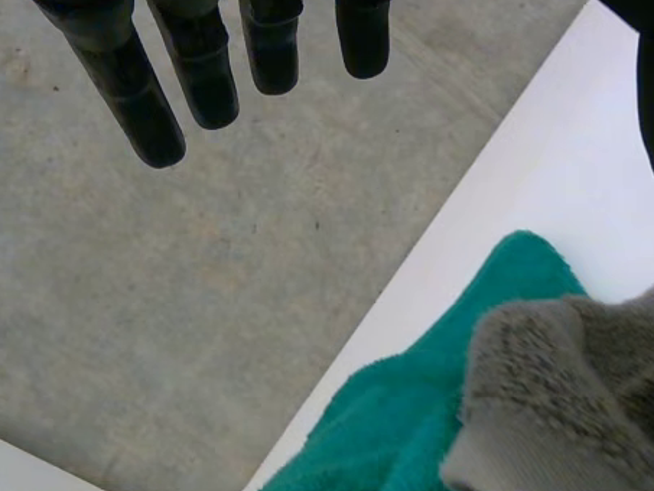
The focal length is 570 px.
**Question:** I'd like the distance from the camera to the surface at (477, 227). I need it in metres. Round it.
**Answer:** 0.48 m

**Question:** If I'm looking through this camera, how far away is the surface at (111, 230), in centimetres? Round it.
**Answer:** 58 cm

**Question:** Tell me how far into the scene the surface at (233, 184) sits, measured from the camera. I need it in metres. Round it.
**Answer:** 0.59 m

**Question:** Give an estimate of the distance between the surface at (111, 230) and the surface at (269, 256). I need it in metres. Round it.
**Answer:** 0.16 m

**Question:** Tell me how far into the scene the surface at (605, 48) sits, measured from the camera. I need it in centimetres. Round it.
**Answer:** 47 cm

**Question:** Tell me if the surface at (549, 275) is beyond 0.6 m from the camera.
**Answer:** no

